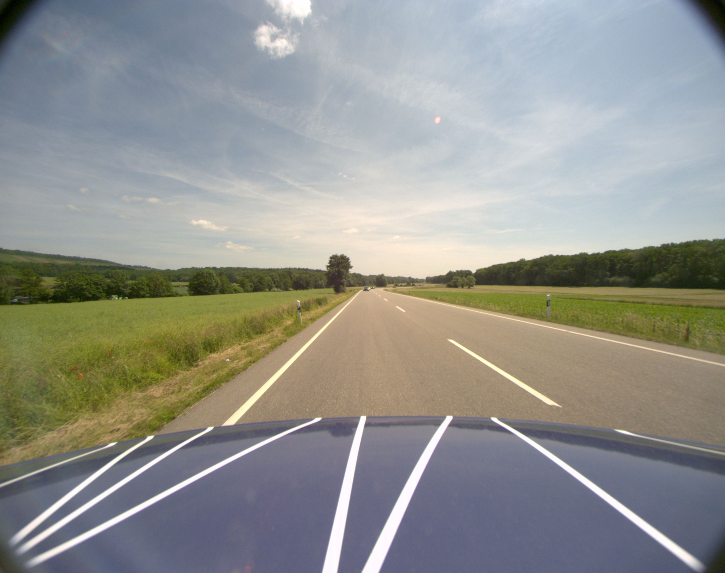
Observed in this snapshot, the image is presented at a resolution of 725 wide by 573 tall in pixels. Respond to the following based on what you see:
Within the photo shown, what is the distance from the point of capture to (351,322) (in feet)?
39.2

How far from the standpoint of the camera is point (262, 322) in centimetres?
1122

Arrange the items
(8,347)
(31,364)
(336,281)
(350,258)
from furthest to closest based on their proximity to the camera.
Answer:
(350,258) > (336,281) > (8,347) > (31,364)

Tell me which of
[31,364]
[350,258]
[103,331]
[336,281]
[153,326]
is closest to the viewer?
[31,364]

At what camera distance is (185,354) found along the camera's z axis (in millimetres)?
6333

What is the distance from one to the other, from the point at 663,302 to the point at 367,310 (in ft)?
224

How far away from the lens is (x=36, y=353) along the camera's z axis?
6002 millimetres

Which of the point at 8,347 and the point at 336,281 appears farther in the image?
the point at 336,281

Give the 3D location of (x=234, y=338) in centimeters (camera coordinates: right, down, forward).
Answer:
(-436, 167, 861)

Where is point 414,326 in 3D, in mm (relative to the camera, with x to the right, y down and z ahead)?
(2039, 1494, 10167)

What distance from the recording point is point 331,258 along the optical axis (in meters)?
62.6

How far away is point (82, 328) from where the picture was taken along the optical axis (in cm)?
1015

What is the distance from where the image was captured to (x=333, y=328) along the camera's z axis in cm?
1016

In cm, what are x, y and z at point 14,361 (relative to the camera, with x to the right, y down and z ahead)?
(-727, 150, 530)

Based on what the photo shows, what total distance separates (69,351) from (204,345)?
280 cm

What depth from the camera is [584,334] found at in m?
7.89

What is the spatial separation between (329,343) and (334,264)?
55.1 metres

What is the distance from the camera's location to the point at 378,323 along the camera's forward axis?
11.3m

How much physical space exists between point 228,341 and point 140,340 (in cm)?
225

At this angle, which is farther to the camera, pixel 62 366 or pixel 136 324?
pixel 136 324

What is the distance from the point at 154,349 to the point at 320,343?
15.9 ft

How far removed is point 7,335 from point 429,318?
15922 mm

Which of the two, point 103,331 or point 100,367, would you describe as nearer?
point 100,367
